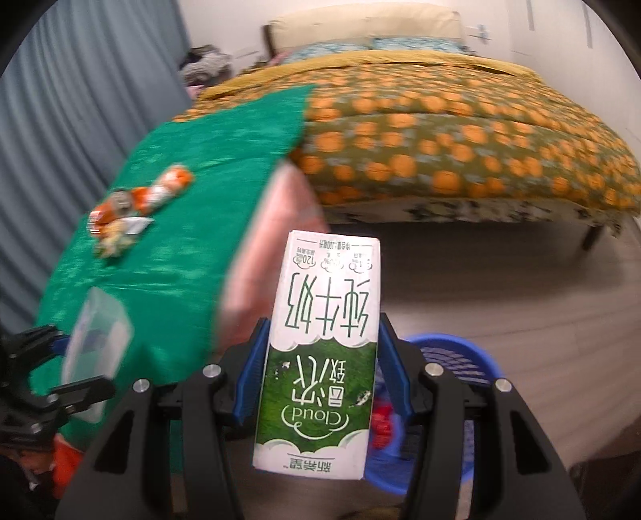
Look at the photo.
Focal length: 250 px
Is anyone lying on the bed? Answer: No, nobody is.
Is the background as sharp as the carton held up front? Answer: No, it's blurrier than the carton.
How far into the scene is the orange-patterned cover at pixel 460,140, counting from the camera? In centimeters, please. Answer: 37.5
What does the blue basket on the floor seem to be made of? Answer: It looks like it is made of plastic.
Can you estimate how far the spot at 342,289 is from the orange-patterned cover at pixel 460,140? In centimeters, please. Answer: 44.7
